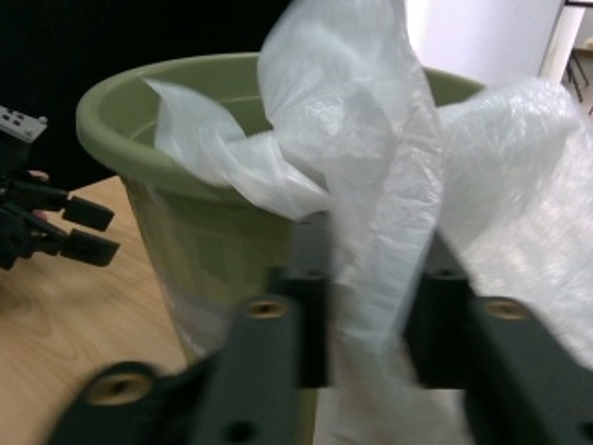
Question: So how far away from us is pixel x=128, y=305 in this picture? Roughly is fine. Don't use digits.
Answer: thirty-six centimetres

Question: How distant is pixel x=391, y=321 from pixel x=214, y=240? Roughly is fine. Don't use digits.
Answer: nine centimetres

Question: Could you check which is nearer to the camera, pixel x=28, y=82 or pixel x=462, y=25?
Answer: pixel x=28, y=82

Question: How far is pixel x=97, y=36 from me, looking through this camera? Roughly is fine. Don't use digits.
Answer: one hundred fourteen centimetres

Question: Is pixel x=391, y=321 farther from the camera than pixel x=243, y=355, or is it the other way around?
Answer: pixel x=391, y=321

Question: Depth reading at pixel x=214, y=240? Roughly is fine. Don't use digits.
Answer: fifteen centimetres

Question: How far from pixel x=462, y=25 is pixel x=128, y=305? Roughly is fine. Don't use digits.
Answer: one hundred seventy-three centimetres

